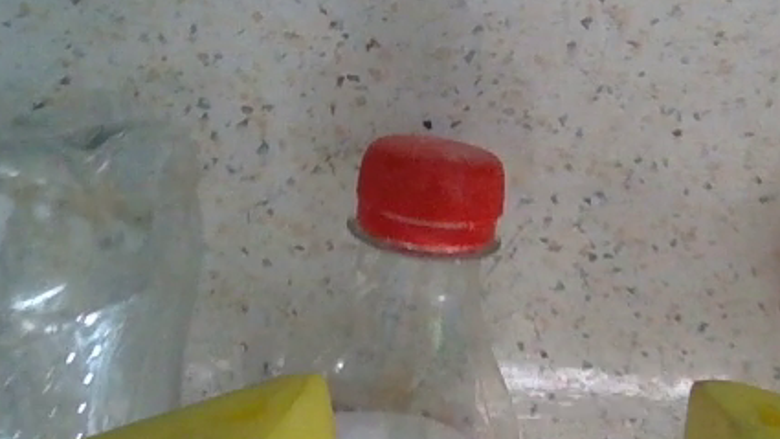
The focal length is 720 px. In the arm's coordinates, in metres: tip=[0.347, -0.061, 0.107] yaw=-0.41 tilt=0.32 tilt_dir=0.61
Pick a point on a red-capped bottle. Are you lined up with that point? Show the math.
Red-capped bottle: at (415, 375)
Spot straight below the gripper: (464, 274)
Offset right in the picture ~ -0.010 m
Offset up in the picture ~ -0.046 m
Picture right, in the arm's axes = (cos(yaw), sin(yaw)) = (cos(-0.41), sin(-0.41)) = (0.917, -0.399)
Picture up, in the arm's axes = (-sin(yaw), cos(yaw)) = (0.399, 0.917)
Move = offset right * picture right + offset up * picture up = -0.010 * (0.917, -0.399) + (-0.046) * (0.399, 0.917) = (-0.028, -0.038) m
Goal = tip + move = (0.347, -0.061) + (-0.028, -0.038) = (0.319, -0.099) m
Length of the move = sqrt((-0.028)**2 + (-0.038)**2) = 0.047 m
Lined up (within 0.02 m)? 0.047 >= 0.02, so no
